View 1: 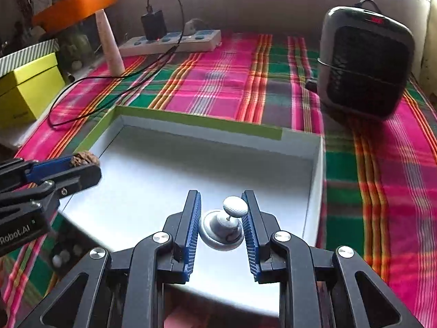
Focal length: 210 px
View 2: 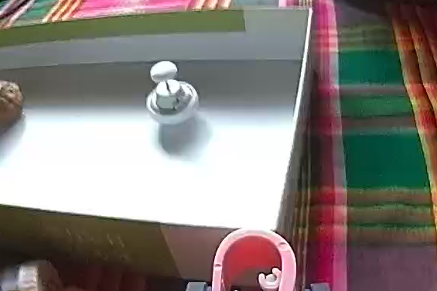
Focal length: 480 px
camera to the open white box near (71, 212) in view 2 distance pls Maybe 6.1 inches.
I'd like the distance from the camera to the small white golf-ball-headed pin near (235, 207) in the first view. About 3.8 inches.
